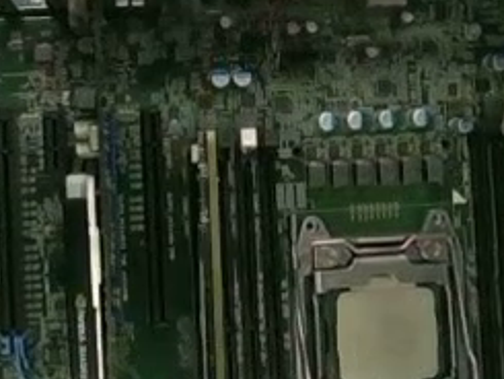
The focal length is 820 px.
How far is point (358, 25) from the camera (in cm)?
35.7
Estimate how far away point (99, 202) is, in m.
0.277
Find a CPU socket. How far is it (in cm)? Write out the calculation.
Position in the image: (385, 355)
Endpoints: (296, 338), (466, 326)
Span in the image = sqrt((466 - 296)**2 + (338 - 326)**2) = 170 px
Physical span ~ 7.5 cm
Depth = focal length * physical span / span in the image = 820 * 7.5 / 170 = 36.2 cm
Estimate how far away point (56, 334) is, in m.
0.337
